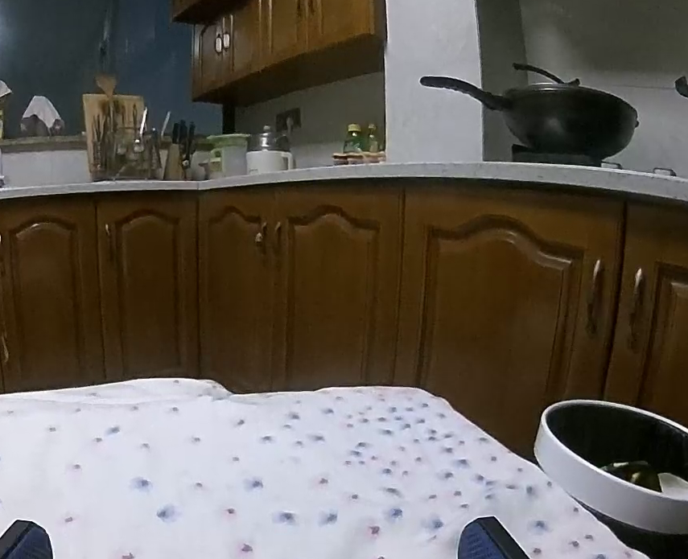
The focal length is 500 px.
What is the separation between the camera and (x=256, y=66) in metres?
1.841

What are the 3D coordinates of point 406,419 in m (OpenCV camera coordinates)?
(0.062, 0.131, 0.462)

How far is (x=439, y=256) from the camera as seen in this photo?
94.9cm

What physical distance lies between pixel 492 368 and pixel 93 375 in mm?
1253

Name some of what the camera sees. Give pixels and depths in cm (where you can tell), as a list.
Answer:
- bin [634, 475]
- cloth-covered table [195, 498]: 30.1 cm

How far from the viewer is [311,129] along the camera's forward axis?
2044 mm

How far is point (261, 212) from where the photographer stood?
138.6 cm

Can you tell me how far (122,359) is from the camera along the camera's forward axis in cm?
153.4

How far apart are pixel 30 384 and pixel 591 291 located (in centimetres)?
152.4

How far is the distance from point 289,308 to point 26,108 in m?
1.496

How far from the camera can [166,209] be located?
1.595m

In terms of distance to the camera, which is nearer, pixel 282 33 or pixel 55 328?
pixel 55 328

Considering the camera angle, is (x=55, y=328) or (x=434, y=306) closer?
(x=434, y=306)

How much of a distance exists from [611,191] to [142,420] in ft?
2.318

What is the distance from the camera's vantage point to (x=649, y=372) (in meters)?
0.651

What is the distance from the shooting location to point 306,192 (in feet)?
4.034

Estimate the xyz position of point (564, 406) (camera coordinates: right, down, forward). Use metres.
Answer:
(0.224, 0.114, 0.451)

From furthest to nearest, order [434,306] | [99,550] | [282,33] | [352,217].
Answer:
[282,33] > [352,217] > [434,306] > [99,550]
